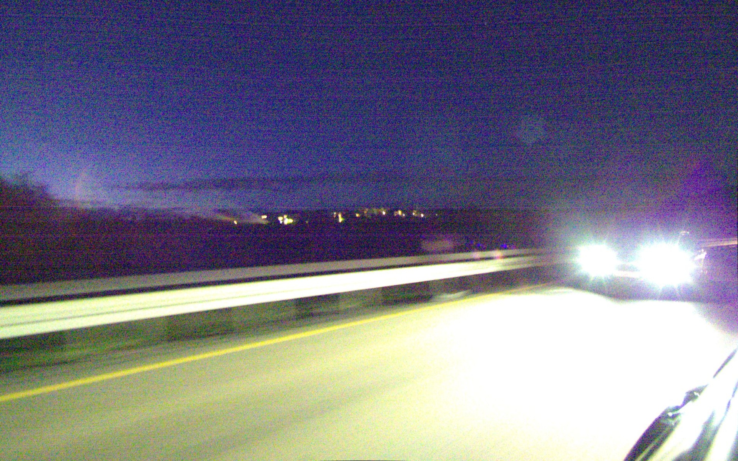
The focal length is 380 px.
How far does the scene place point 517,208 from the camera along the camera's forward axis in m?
44.3

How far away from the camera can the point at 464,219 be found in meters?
49.1

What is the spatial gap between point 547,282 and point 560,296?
6.90ft

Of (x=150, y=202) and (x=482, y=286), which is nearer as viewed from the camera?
(x=482, y=286)

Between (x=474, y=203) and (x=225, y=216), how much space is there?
144 ft

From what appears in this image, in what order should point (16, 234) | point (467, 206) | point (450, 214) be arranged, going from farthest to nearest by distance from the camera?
point (467, 206), point (450, 214), point (16, 234)

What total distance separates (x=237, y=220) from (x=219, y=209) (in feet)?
13.2

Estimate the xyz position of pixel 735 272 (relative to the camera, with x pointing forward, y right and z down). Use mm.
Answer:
(12728, 12378, 1488)

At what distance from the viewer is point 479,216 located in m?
48.0

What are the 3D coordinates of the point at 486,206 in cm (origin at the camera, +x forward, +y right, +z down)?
(4770, 1536, -236)

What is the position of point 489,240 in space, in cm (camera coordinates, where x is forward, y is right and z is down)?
(4334, 1426, 153)

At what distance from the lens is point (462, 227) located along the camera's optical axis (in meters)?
44.2

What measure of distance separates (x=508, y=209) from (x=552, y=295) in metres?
41.5

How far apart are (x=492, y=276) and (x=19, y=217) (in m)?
13.6

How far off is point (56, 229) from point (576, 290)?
45.3 feet

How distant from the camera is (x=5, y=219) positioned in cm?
1018

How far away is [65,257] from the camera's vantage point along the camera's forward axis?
9882mm

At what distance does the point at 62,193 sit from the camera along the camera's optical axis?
11126mm

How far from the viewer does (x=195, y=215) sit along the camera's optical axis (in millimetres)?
68855

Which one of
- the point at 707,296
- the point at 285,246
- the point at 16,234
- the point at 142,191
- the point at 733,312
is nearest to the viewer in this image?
the point at 733,312

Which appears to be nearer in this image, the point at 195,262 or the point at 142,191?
the point at 195,262

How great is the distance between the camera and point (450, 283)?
1050 centimetres

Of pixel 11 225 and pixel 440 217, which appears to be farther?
pixel 440 217
